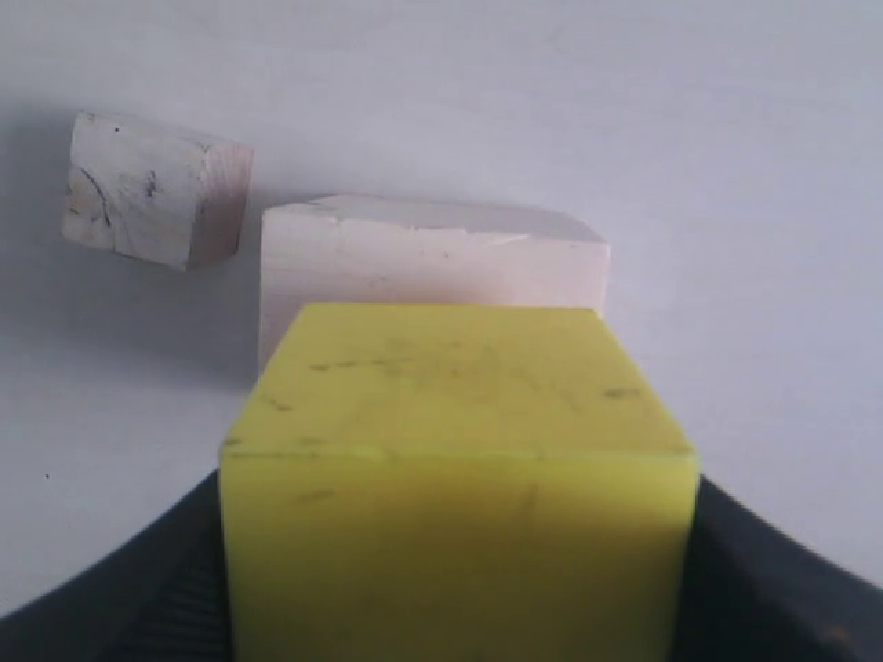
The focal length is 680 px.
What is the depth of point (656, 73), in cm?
21.9
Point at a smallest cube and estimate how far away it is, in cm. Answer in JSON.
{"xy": [157, 192], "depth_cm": 20.4}
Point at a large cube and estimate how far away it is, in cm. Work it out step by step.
Pixel: (458, 483)
Edges: (221, 482), (697, 482)
Size in the image = 697 - 221 = 476 px
True size: about 5.7 cm
Depth = focal length * true size / size in the image = 680 * 5.7 / 476 = 8.1 cm
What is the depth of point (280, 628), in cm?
8.6
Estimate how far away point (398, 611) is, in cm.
6.9
